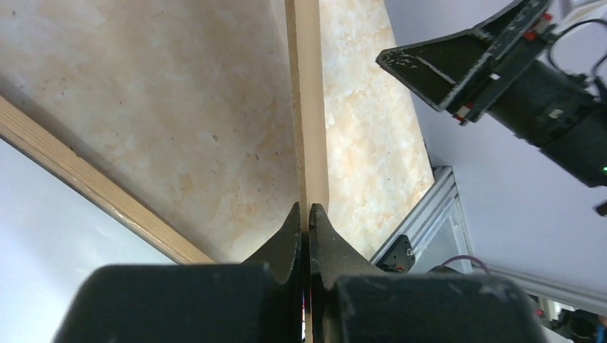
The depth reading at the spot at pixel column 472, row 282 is 33 millimetres.
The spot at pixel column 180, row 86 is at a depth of 312 millimetres.
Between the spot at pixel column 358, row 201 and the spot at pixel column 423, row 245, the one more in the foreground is the spot at pixel column 358, row 201.
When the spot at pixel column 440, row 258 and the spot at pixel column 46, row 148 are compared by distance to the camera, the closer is the spot at pixel column 46, row 148.
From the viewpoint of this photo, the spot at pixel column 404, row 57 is 276 millimetres away.
